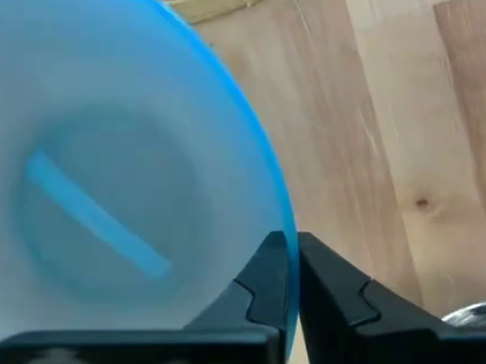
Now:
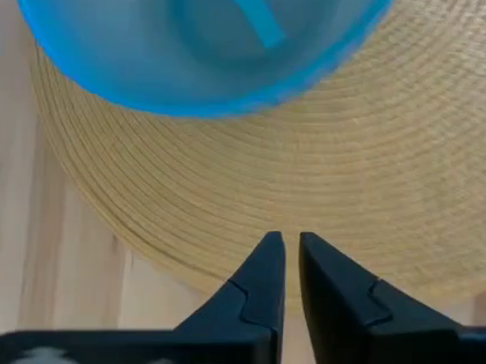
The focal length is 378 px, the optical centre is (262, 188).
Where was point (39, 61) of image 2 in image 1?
out of view
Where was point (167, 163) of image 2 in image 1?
out of view
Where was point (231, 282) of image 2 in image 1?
on the gripper
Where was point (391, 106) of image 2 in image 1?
out of view
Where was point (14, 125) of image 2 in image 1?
out of view
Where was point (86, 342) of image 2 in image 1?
on the gripper
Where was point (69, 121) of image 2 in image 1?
out of view
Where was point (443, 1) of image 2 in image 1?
out of view
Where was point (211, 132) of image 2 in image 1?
out of view
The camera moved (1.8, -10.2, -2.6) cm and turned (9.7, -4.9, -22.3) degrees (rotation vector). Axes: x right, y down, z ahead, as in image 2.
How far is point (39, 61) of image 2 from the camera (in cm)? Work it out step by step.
Same point in image 1: out of view, so can't triangulate
Estimated depth: about 23.1 cm
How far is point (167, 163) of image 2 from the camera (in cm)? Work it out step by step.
Same point in image 1: out of view, so can't triangulate
Estimated depth: about 20.5 cm
